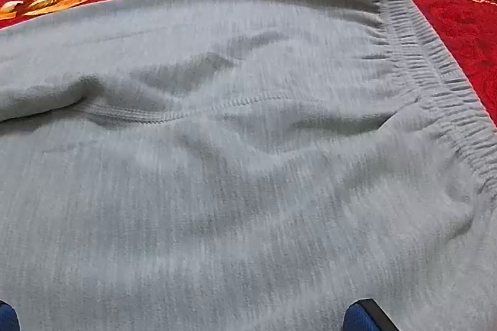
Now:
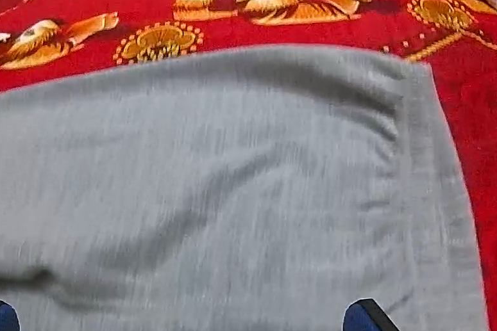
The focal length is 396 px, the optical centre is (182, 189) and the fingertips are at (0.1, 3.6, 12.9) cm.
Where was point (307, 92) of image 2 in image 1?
[304, 3]
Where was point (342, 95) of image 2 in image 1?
[333, 3]
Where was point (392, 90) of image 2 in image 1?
out of view
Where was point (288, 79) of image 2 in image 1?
out of view
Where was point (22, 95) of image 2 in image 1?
[50, 19]
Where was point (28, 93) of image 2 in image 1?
[55, 16]
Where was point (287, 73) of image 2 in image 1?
out of view
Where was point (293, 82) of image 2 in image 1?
out of view
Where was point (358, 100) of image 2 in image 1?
[346, 4]
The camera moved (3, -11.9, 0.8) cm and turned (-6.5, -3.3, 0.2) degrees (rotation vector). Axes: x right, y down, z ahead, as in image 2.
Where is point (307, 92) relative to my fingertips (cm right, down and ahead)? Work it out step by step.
Match in image 1: (304, 3)
Lens distortion: too large to triangulate
Depth by eye ≈ 25.5 cm
Right of the camera ≈ 8.6 cm
Down from the camera ≈ -6.6 cm
From the fingertips = (right, down, depth) - fingertips = (8.6, -6.6, 25.5) - (0.1, 3.6, 12.9) = (8.5, -10.2, 12.6) cm
If I closed now, would that point be between the fingertips? no
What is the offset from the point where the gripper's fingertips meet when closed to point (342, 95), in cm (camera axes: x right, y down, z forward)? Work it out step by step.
Match in image 1: (333, 3)
Lens distortion: too large to triangulate
Depth by eye ≈ 24.1 cm
Right of the camera ≈ 10.6 cm
Down from the camera ≈ -6.2 cm
From the fingertips = (right, down, depth) - fingertips = (10.6, -6.2, 24.1) - (0.1, 3.6, 12.9) = (10.5, -9.8, 11.2) cm
If I closed now, would that point be between the fingertips? no
